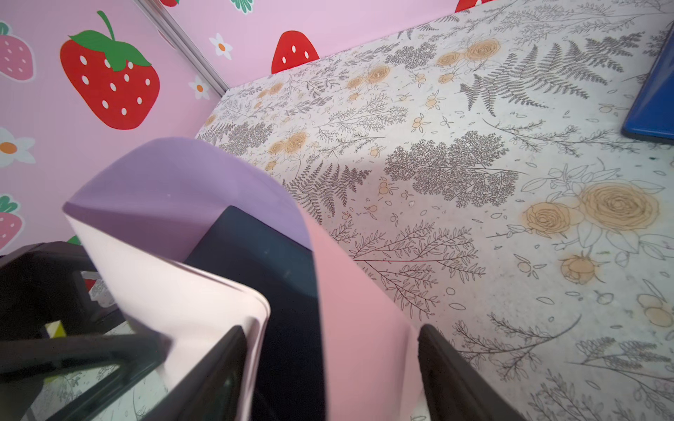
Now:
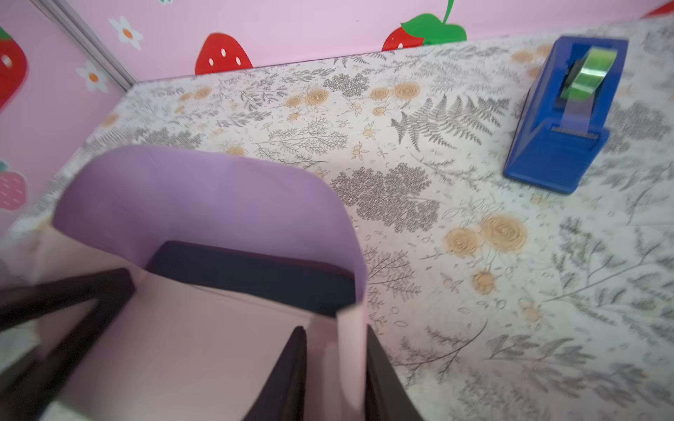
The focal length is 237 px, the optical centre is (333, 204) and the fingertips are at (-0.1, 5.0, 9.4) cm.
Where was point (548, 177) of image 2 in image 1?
out of view
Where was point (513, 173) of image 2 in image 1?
[639, 130]
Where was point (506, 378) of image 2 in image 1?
[607, 392]
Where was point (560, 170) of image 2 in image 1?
out of view
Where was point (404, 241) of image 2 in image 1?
[468, 217]
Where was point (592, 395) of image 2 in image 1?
out of view
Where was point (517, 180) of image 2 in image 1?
[648, 138]
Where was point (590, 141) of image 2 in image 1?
out of view
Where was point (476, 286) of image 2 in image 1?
[566, 272]
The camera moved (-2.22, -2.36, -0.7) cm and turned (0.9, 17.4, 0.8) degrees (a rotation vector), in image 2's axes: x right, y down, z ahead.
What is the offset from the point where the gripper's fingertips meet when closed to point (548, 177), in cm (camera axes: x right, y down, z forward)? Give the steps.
In image 1: out of view, so can't triangulate
Depth by eye ≈ 23.3 cm
Right of the camera ≈ 21.2 cm
Down from the camera ≈ -2.5 cm
Offset = (right, down, depth) - fingertips = (21.2, -2.5, 23.3) - (-0.1, 5.0, 9.4) = (21.3, -7.5, 13.9) cm
If I closed now, would that point be between the fingertips? no
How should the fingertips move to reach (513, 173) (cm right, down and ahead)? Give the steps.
In image 1: (639, 130)
Lens distortion: small
With the camera's turn undone = (639, 130) rotated by (-0.9, -17.4, -0.8) degrees = (497, 149)
Shift in y = 149 - 173 = -24 px
Pixels from centre = 149 - 204 = -55 px
Depth = (focal length * move down - pixels from centre * move ahead) / shift = (237 * (-2.36) - (-55) * (-0.7)) / (-24) = (-559.32 - 38.5) / (-24) = -597.82 / (-24) = 24.9 cm
Right of the camera ≈ 19.0 cm
Down from the camera ≈ -3.0 cm
Offset = (right, down, depth) - fingertips = (19.0, -3.0, 24.9) - (-0.1, 5.0, 9.4) = (19.1, -8.0, 15.5) cm
If I closed now, would that point be between the fingertips? no
